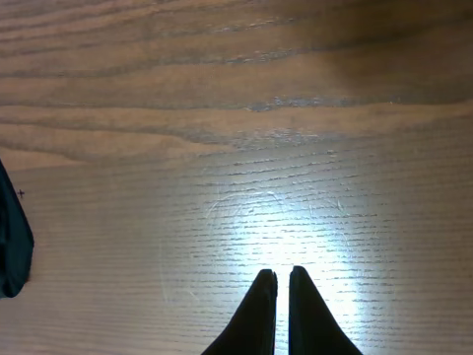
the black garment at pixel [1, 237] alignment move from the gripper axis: Left: 20.7 cm and down: 6.6 cm.
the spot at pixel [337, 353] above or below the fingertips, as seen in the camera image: Below.
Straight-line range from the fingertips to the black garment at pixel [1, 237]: 24.8 cm.
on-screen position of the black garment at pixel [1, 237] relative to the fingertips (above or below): Above.
